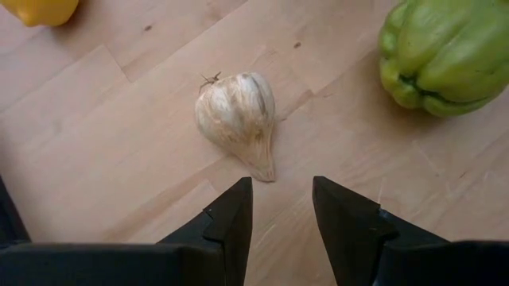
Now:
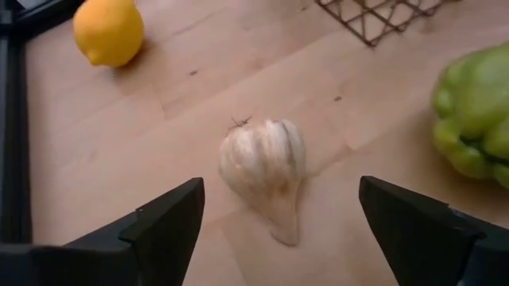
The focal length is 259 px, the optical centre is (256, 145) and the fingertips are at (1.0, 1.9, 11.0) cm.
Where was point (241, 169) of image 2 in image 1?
[220, 124]
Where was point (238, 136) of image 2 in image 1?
[213, 93]
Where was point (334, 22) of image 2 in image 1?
out of view
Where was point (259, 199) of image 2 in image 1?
[239, 147]
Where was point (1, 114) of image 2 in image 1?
out of view
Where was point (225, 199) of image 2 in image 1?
[207, 150]
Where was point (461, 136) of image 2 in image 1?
[401, 75]
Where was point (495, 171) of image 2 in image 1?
[425, 102]
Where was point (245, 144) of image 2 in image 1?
[221, 101]
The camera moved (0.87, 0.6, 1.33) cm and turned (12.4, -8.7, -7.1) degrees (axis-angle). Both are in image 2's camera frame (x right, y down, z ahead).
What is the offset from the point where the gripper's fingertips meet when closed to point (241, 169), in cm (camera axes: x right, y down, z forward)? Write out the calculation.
Same point in image 1: (220, 124)
Lens distortion: small
Without the rotation = (220, 124) rotated by (-12.4, 8.7, 7.1) degrees = (259, 178)
Disparity in x = 259 − 241 = 18 px
Pixels from centre = 259 − 256 = 3 px
Depth = (focal length × move right − pixels from centre × move ahead) / disparity = (259 × 0.87 − 3 × 1.33) / 18 = (225.33 − 3.99) / 18 = 221.34 / 18 = 12.3 cm
Right of the camera = (x − centre x) × depth / focal length = (241 − 256) × 12.3 / 259 = -0.7 cm
Down from the camera = (y − centre y) × depth / focal length = (169 − 145) × 12.3 / 259 = 1.1 cm
Offset = (right, down, depth) − fingertips = (-0.7, 1.1, 12.3) − (1.0, 1.9, 11.0) = (-1.7, -0.8, 1.3) cm
Between the fingers? no
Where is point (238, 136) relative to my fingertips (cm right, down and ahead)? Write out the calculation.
Same point in image 1: (213, 93)
Lens distortion: small
Without the rotation = (213, 93) rotated by (-12.4, 8.7, 7.1) degrees = (256, 148)
Disparity in x = 256 − 238 = 18 px
Pixels from centre = 256 − 256 = 0 px
Depth = (focal length × move right − pixels from centre × move ahead) / disparity = (259 × 0.87 − 0 × 1.33) / 18 = (225.33 − 0) / 18 = 225.33 / 18 = 12.5 cm
Right of the camera = (x − centre x) × depth / focal length = (238 − 256) × 12.5 / 259 = -0.9 cm
Down from the camera = (y − centre y) × depth / focal length = (136 − 145) × 12.5 / 259 = -0.4 cm
Offset = (right, down, depth) − fingertips = (-0.9, -0.4, 12.5) − (1.0, 1.9, 11.0) = (-1.9, -2.3, 1.5) cm
Between the fingers? no
